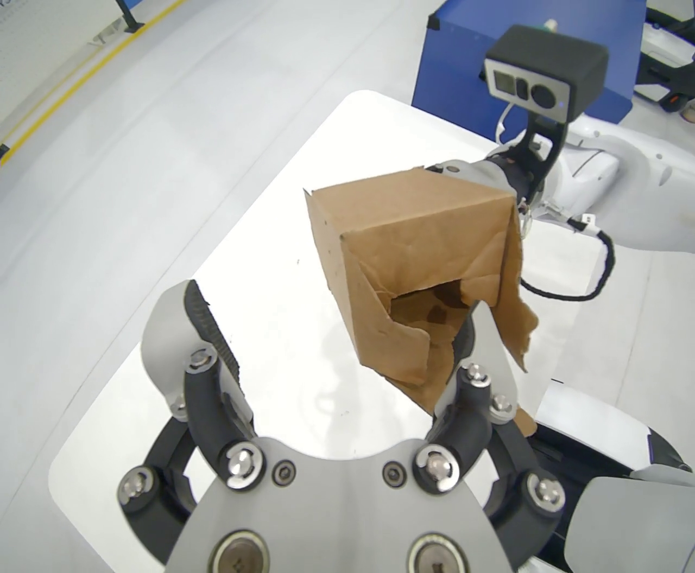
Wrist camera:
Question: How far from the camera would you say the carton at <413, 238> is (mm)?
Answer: 111 mm

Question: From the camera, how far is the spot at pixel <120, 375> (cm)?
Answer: 42.3 cm

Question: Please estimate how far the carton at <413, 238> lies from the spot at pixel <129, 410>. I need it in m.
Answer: 0.524 m

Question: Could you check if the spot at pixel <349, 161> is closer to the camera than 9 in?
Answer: no

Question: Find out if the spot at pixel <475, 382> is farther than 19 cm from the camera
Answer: no

